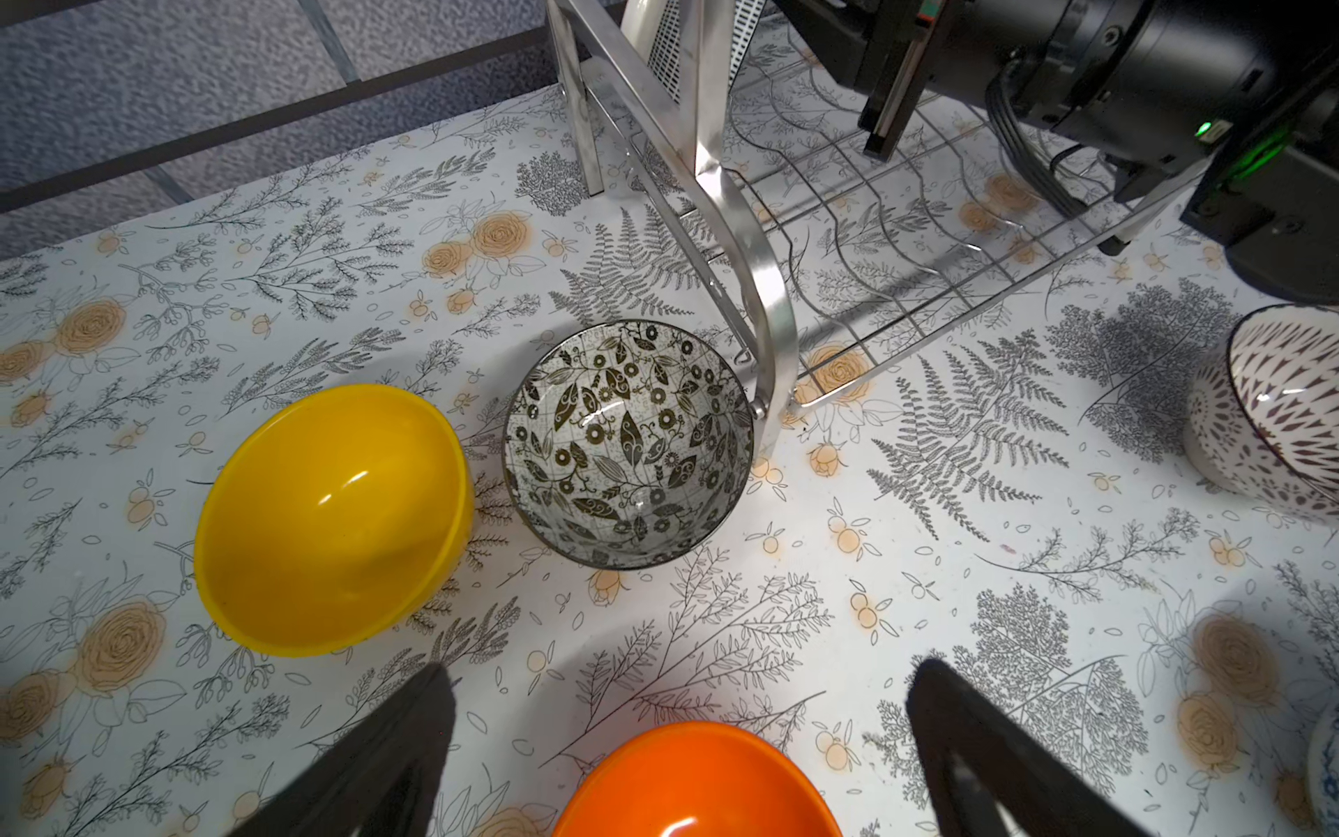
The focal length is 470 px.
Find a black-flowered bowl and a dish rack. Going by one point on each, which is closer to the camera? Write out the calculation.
Black-flowered bowl: at (630, 423), depth: about 27.4 cm
Dish rack: at (867, 251), depth: about 34.2 cm
Compare the depths: 27.4 < 34.2
Closer to the camera: black-flowered bowl
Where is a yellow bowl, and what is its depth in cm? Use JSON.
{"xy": [337, 515], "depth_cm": 24.2}
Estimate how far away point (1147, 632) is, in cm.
24.6
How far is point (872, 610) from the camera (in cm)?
24.7
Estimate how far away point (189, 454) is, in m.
0.274
